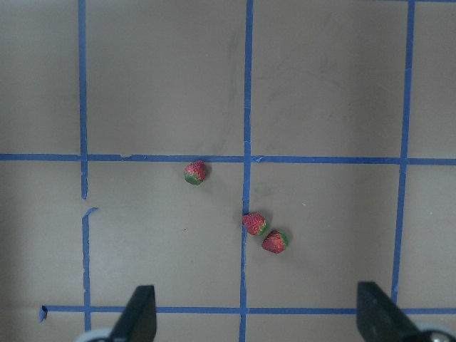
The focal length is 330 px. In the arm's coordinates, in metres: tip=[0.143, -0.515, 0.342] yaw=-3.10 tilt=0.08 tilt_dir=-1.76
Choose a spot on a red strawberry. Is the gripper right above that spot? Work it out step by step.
Red strawberry: pixel (276, 241)
Going straight down, the gripper lands at: (235, 203)
Offset right in the image: about 0.057 m
Offset up in the image: about -0.054 m
Image right, in the arm's axes = (cos(yaw), sin(yaw)) = (cos(-3.10), sin(-3.10)) = (-0.999, -0.042)
Image up, in the arm's axes = (-sin(yaw), cos(yaw)) = (0.042, -0.999)
Move = offset right * image right + offset up * image up = 0.057 * (-0.999, -0.042) + (-0.054) * (0.042, -0.999) = (-0.059, 0.052) m
Goal = tip + move = (0.143, -0.515) + (-0.059, 0.052) = (0.084, -0.463) m
Length of the move = sqrt((-0.059)^2 + 0.052^2) = 0.079 m
Lined up (within 0.02 m)? 0.079 >= 0.02, so no
